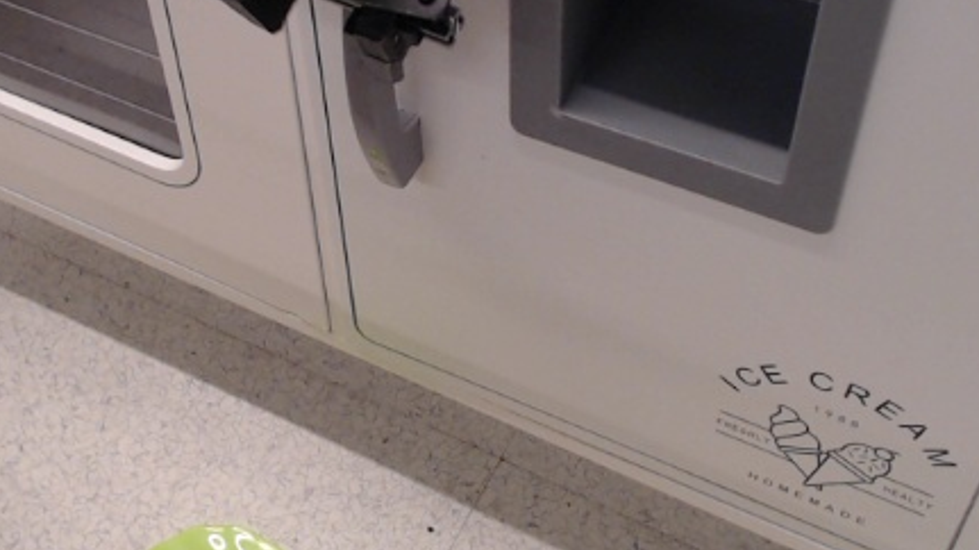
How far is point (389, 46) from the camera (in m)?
0.410
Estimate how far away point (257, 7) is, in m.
0.450
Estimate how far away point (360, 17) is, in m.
0.412
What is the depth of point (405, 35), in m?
0.417
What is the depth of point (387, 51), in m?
0.412
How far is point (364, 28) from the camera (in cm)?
40.7
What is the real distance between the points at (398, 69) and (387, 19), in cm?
3.2
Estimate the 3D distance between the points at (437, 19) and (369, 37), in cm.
2.2
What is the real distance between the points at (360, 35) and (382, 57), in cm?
1.5
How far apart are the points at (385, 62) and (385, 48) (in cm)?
1.7
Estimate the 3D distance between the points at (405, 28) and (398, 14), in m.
0.011
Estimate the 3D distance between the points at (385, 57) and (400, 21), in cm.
1.6
